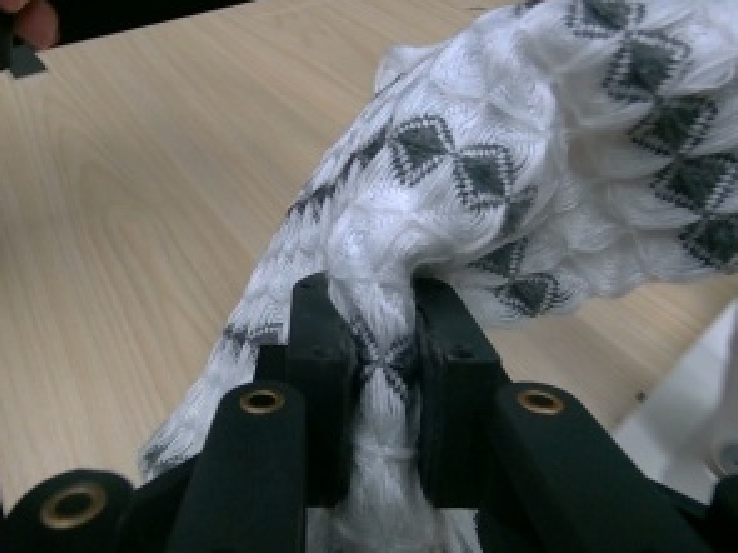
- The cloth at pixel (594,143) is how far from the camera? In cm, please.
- 8.5 cm, roughly.
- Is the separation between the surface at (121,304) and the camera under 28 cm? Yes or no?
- Yes
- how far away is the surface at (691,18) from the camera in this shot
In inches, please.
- 2.9 in.
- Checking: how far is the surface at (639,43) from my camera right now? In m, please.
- 0.075 m from the camera.
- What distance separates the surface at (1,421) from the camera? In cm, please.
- Its depth is about 16.0 cm.
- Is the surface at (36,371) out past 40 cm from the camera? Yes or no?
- No
